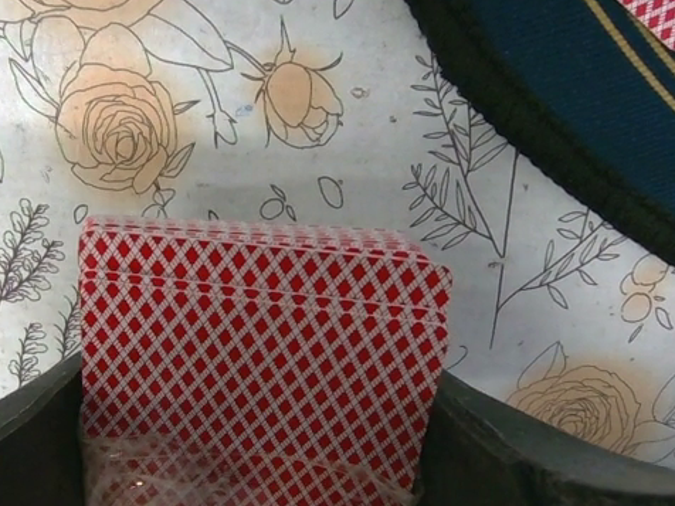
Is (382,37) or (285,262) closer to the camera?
(285,262)

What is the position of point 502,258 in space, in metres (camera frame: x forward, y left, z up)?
(0.156, -0.039, -0.002)

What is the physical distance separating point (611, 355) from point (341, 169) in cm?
9.0

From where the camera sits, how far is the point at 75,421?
0.358 feet

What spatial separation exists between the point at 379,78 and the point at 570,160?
0.155ft

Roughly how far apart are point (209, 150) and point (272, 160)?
14mm

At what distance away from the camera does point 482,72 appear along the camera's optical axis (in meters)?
0.136

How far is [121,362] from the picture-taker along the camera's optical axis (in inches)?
4.14

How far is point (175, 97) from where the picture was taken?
128mm

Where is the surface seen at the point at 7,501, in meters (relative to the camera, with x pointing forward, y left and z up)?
(0.078, 0.046, -0.035)

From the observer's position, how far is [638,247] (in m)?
0.163

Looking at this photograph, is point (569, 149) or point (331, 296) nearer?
point (331, 296)

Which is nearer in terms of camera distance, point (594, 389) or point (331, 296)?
point (331, 296)

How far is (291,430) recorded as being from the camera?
109 mm

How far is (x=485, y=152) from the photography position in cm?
14.6

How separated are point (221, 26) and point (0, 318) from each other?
3.30 inches

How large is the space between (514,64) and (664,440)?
11.8cm

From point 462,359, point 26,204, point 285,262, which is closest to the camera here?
point 285,262

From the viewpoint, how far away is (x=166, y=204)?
135mm

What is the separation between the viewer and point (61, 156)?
0.127 metres

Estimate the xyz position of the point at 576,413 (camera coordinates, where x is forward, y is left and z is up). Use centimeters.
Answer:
(17.6, -6.4, -4.4)

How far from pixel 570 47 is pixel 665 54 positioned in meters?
0.021

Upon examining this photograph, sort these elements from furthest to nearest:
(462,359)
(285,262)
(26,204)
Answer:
1. (462,359)
2. (26,204)
3. (285,262)
